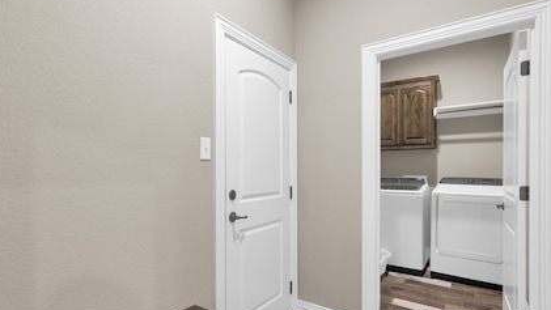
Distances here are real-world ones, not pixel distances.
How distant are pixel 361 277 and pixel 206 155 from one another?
4.89ft

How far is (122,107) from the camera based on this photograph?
3.87ft

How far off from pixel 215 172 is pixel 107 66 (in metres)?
0.76

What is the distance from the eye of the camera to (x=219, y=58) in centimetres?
172

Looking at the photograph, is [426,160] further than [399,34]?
Yes

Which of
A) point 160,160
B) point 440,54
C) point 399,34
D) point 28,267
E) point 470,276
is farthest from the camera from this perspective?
point 440,54

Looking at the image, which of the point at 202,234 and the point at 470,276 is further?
the point at 470,276

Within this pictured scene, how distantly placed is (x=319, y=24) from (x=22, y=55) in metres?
2.10

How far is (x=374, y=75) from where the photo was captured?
2238 mm

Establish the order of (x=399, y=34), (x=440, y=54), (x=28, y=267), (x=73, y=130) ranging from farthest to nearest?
(x=440, y=54)
(x=399, y=34)
(x=73, y=130)
(x=28, y=267)

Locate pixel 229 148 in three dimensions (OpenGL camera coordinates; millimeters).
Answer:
(-294, 35, -1768)

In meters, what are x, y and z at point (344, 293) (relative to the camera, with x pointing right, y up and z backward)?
(0.52, -1.08, -2.25)

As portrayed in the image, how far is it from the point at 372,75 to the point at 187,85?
1369mm

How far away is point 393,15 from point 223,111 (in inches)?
55.7

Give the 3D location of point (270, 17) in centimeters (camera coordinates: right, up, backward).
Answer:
(-6, 101, -225)

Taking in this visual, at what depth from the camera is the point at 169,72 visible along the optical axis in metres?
1.40

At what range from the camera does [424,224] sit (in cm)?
346

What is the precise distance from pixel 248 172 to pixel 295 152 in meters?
0.63

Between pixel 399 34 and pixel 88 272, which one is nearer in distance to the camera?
pixel 88 272

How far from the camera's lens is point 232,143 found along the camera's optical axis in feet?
5.89

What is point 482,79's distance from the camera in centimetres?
374

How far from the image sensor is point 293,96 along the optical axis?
246 cm

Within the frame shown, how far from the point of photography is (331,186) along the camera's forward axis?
92.3 inches
